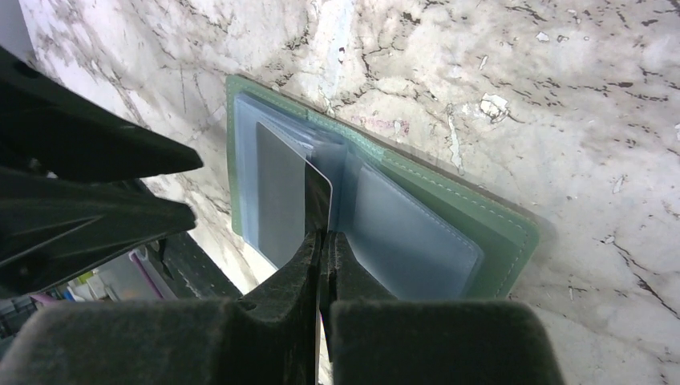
In terms of distance to the camera, which is greater: the spot at (610, 151) or the spot at (151, 244)?
The spot at (151, 244).
How much further away from here is the spot at (92, 176) than the spot at (531, 185)? Measure in centimetres. A rough figure will do.
7 centimeters.
Nearer to camera: the spot at (520, 135), or the spot at (239, 134)?
The spot at (520, 135).
Compute the norm of the vector from the spot at (151, 244) to the spot at (520, 135). Measure in centimetres. A rough figure will do.
38 centimeters.
Q: distance between the spot at (531, 185) and the spot at (204, 151)? Measure in centimetres. A rough figure will do.
20 centimeters.
